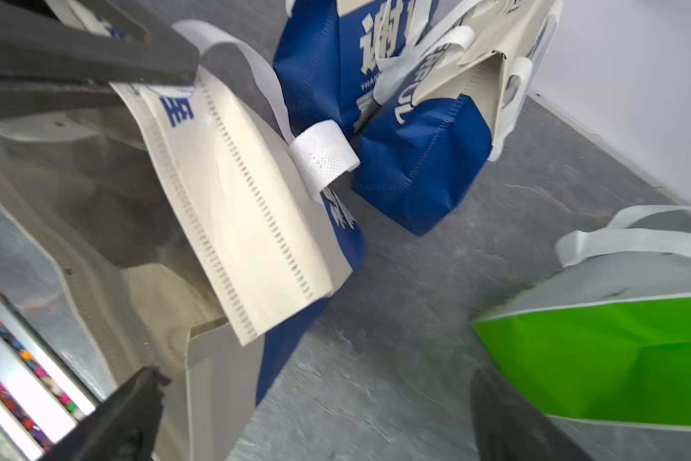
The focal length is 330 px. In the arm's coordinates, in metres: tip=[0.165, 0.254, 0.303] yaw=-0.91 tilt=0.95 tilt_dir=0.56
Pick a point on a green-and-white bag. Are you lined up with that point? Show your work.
Green-and-white bag: at (649, 337)
Going straight down, the gripper lands at: (273, 385)
Gap right in the picture ≈ 0.263 m
Gap up in the picture ≈ 0.032 m
Picture right, in the arm's axes = (cos(yaw), sin(yaw)) = (cos(-0.91), sin(-0.91)) = (0.614, -0.790)
Picture up, in the arm's axes = (-sin(yaw), cos(yaw)) = (0.790, 0.614)
Move = gap right × picture right + gap up × picture up = 0.263 × (0.614, -0.790) + 0.032 × (0.790, 0.614) = (0.187, -0.188) m
Goal = tip + move = (0.165, 0.254) + (0.187, -0.188) = (0.352, 0.066) m
Distance to move = √(0.187² + (-0.188)²) = 0.265 m
Lined up (within 0.02 m)? 0.265 ≥ 0.02, so no
